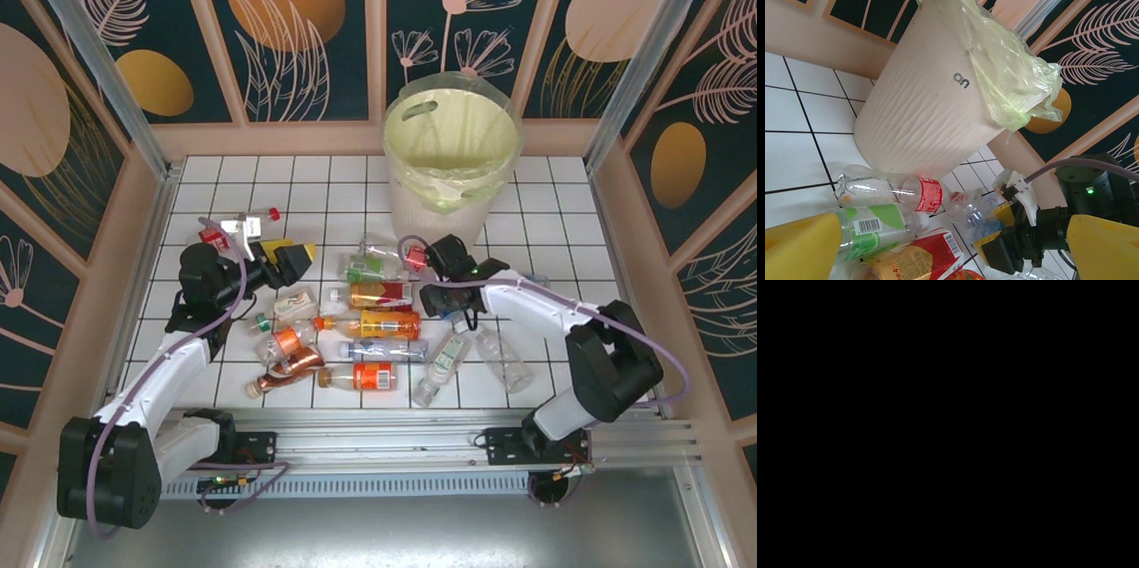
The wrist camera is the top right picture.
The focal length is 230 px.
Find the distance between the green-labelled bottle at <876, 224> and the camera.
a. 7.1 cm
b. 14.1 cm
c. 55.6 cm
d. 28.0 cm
d. 28.0 cm
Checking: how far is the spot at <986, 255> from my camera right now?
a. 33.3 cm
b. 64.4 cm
a. 33.3 cm
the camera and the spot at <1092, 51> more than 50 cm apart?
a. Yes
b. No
a. Yes
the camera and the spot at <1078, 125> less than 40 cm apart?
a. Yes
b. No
b. No
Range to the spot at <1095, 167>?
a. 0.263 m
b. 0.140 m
a. 0.263 m
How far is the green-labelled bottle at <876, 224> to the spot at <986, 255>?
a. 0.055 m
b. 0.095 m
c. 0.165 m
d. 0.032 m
c. 0.165 m
